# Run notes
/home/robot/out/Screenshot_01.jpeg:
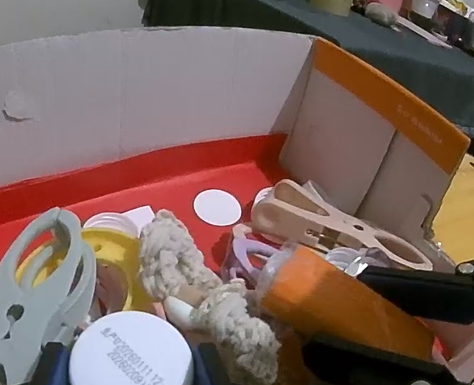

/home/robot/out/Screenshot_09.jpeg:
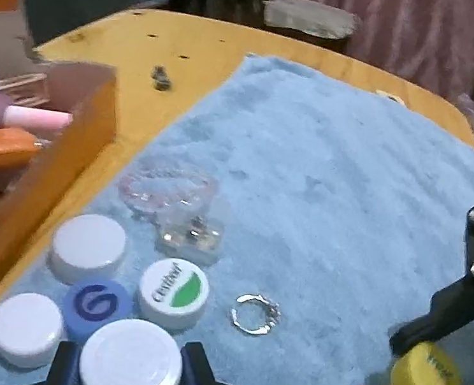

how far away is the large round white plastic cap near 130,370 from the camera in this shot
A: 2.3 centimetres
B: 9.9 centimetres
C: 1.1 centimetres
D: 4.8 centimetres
B: 9.9 centimetres

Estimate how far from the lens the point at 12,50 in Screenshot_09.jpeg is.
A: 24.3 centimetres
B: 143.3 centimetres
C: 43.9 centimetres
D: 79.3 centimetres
A: 24.3 centimetres

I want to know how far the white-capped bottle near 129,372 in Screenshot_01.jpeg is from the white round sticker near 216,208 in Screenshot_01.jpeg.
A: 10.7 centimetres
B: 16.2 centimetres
B: 16.2 centimetres

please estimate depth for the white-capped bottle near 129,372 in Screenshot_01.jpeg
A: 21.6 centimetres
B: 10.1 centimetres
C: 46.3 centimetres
B: 10.1 centimetres

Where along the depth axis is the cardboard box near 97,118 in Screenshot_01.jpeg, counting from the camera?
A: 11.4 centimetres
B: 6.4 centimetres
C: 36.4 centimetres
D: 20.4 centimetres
D: 20.4 centimetres

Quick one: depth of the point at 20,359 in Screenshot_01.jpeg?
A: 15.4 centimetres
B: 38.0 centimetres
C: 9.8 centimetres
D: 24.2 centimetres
C: 9.8 centimetres

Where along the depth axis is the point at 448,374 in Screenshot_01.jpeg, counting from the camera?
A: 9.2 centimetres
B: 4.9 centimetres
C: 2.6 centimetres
A: 9.2 centimetres

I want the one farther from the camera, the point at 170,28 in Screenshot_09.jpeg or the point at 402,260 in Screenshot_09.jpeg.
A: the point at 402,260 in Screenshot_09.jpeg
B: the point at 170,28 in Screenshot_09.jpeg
B: the point at 170,28 in Screenshot_09.jpeg

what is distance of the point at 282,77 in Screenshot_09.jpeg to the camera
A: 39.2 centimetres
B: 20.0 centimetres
A: 39.2 centimetres

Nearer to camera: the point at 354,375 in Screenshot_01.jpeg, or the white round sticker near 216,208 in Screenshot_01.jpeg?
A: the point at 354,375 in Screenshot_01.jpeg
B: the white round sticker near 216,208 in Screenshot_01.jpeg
A: the point at 354,375 in Screenshot_01.jpeg

